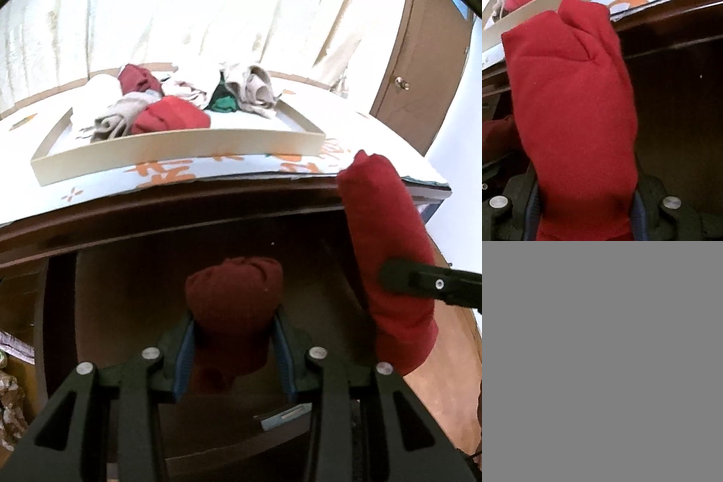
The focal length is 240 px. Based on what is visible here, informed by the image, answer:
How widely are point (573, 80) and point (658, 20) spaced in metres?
0.108

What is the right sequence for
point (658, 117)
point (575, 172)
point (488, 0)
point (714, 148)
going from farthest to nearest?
point (488, 0) → point (658, 117) → point (714, 148) → point (575, 172)

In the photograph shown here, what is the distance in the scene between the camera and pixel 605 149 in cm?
8.8

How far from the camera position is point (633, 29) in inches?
7.02

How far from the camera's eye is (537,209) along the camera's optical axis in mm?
86

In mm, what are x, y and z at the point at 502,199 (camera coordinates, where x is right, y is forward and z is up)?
(-34, 77, -29)

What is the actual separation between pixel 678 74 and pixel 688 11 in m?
0.163

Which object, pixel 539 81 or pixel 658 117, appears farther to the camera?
pixel 658 117

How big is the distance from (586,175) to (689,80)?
25.1cm

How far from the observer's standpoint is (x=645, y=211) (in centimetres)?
7.9

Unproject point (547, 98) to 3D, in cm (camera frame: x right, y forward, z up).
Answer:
(-2.1, 9.1, 0.8)

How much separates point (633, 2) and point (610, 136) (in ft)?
0.411

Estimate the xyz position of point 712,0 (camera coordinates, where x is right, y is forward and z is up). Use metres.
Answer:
(0.077, 0.141, 0.079)

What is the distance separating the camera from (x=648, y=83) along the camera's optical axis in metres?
0.331

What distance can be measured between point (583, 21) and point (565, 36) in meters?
0.013

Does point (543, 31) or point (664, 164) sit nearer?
point (543, 31)

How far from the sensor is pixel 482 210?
7.2 cm

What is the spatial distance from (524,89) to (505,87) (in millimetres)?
234

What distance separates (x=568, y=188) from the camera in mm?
88

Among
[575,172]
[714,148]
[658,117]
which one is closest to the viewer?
[575,172]

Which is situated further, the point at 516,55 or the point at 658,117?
the point at 658,117

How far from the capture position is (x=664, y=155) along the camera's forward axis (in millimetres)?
281

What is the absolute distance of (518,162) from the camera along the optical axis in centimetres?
19.0
